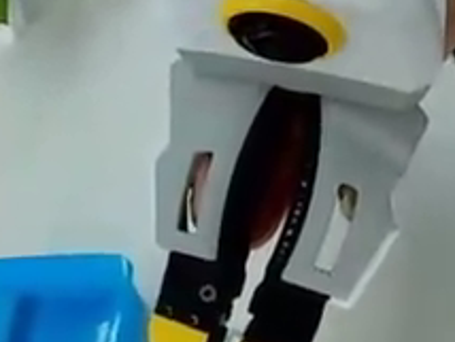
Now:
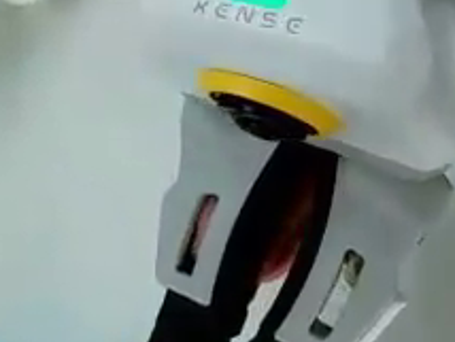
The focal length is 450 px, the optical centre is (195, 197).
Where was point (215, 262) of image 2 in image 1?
moved
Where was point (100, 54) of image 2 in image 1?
[159, 33]
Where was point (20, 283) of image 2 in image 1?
[85, 214]
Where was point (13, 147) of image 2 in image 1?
[81, 107]
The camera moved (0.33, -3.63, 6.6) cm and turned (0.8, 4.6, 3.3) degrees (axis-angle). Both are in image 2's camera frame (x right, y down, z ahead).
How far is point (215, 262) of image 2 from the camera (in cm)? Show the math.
Same point in image 1: it moved, so can't triangulate
Depth by eye ≈ 14.7 cm
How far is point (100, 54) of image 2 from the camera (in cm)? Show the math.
Same point in image 1: (159, 33)
Lens distortion: too large to triangulate
Depth by eye ≈ 46.4 cm
